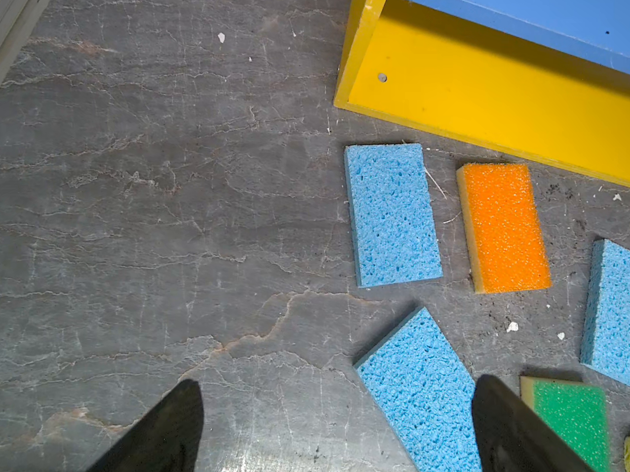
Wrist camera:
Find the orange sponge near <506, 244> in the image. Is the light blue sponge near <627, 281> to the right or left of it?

right

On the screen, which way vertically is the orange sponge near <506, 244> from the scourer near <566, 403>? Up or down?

up

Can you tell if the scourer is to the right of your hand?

Yes.

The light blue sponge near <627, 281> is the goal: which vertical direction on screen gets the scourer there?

up

